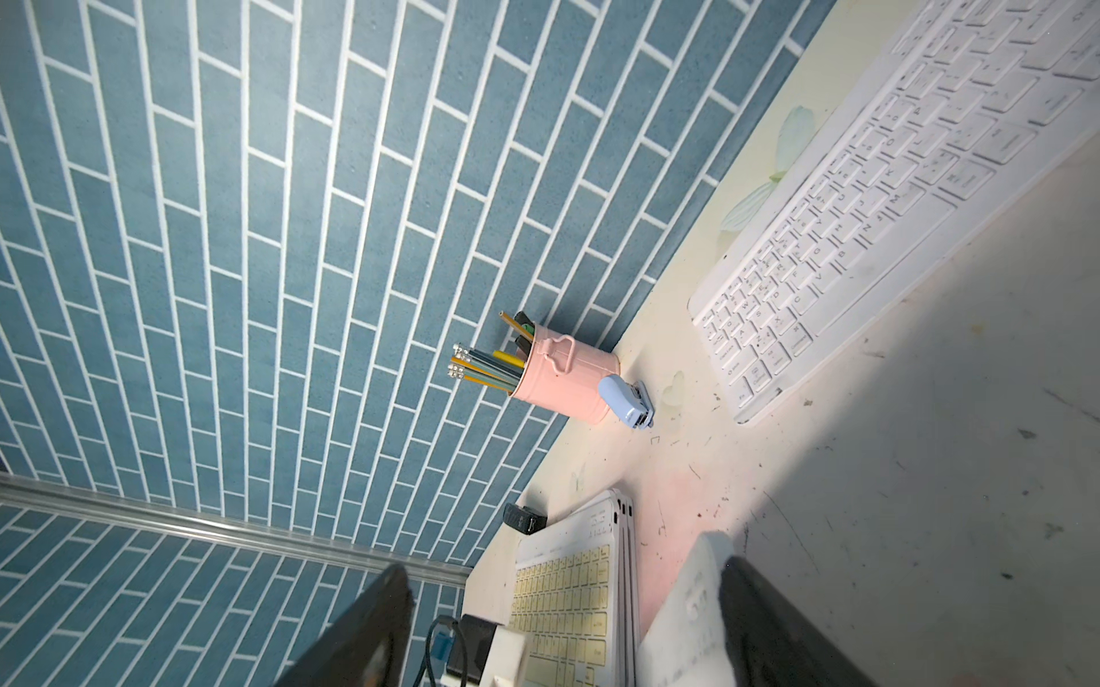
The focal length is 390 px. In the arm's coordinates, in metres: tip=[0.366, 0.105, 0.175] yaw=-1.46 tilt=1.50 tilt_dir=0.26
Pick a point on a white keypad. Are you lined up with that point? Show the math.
White keypad: at (892, 196)
Where the gripper would land if lowered vertically: (989, 681)
Error right in the picture ≈ 0.111 m (measured in the arm's xy plane; from this camera angle, the point appears left of the landing spot)
Error up in the picture ≈ 0.183 m
Picture right, in the arm's axes = (cos(yaw), sin(yaw)) = (cos(-1.46), sin(-1.46)) = (0.111, -0.994)
Picture up, in the arm's axes = (-sin(yaw), cos(yaw)) = (0.994, 0.111)
Move = error right × picture right + error up × picture up = 0.111 × (0.111, -0.994) + 0.183 × (0.994, 0.111) = (0.194, -0.090) m
Target = tip + move = (0.366, 0.105) + (0.194, -0.090) = (0.560, 0.015) m
Length of the move = √(0.194² + (-0.090)²) = 0.214 m
Lined up (within 0.02 m)? 0.214 ≥ 0.02, so no
